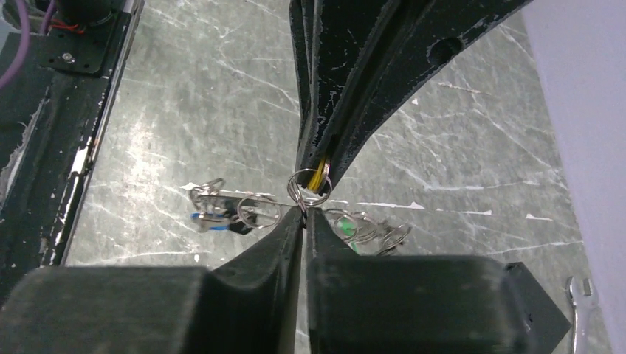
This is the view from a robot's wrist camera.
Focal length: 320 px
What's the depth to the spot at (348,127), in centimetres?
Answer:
~11.1cm
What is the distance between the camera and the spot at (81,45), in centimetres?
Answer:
~42.1cm
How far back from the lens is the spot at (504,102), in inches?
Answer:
~22.3in
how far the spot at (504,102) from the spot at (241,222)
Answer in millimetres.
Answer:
~495mm
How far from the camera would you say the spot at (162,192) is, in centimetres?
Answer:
~38.7cm
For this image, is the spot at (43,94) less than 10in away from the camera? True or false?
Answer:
false
